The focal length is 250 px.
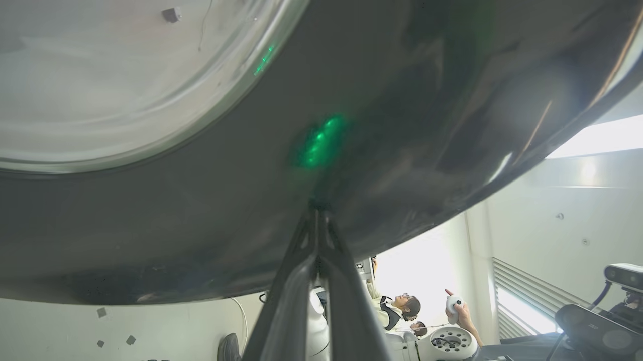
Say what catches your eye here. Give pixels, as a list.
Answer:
- person (402,310)

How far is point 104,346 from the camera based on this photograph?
503 millimetres

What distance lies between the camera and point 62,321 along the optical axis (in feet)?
1.430
